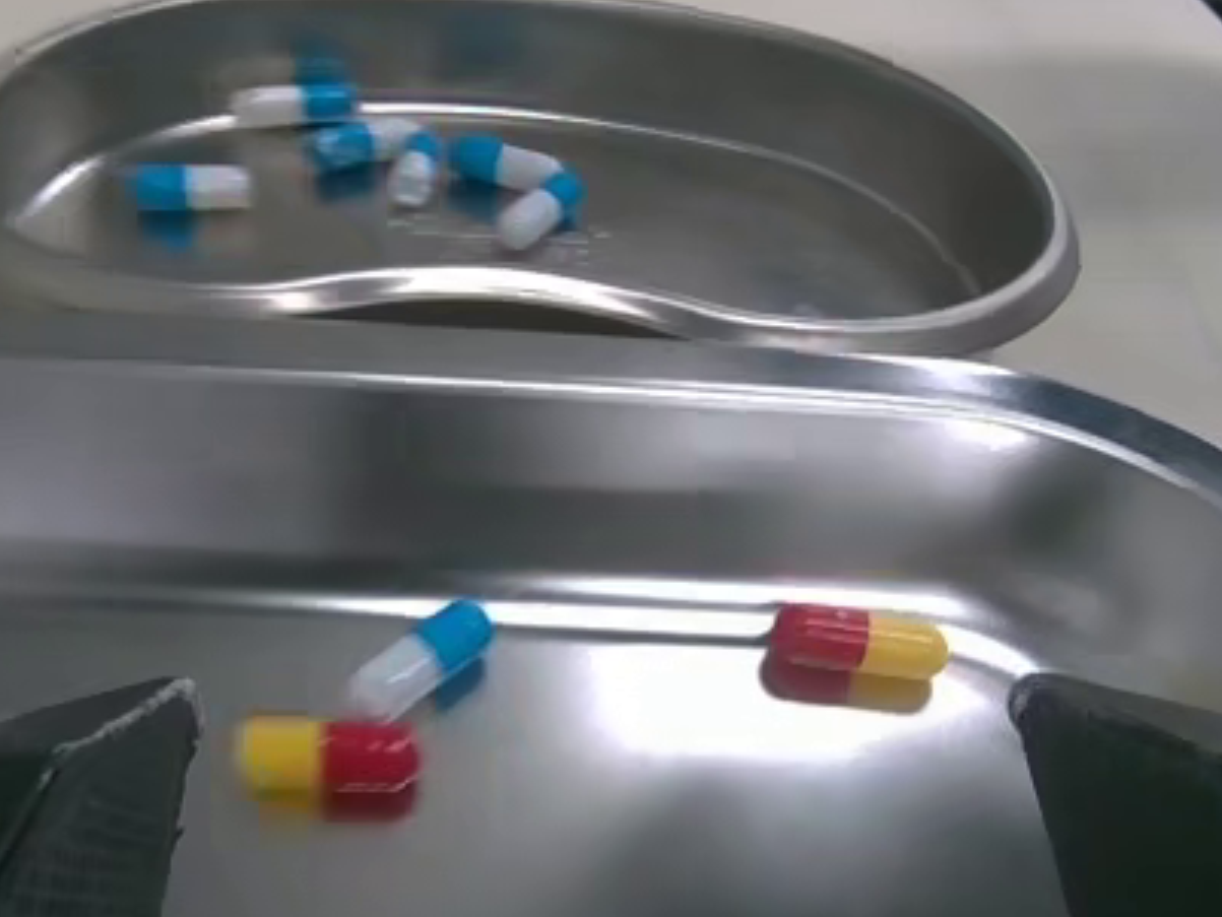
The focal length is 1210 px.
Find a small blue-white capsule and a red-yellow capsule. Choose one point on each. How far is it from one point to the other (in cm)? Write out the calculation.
Small blue-white capsule: pixel (452, 638), depth ≈ 14.4 cm
Red-yellow capsule: pixel (845, 638), depth ≈ 14.9 cm
Gap across the image ≈ 4.8 cm
Depth gap = 14.9 − 14.4 = 0.5 cm
Total distance = √(gap across the image² + depth gap²) = √(4.8² + 0.5²) = 4.8 cm
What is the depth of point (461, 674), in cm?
14.8
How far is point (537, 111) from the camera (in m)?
0.248
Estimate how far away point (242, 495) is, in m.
0.153
